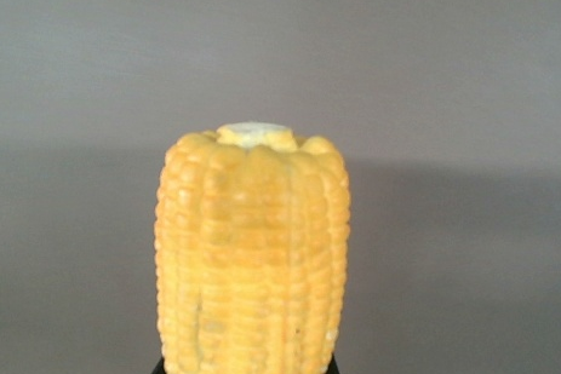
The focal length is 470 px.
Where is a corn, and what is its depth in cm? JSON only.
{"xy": [252, 211], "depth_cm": 10.3}
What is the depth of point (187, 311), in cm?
11.3
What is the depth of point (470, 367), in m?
0.256
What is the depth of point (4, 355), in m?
0.274
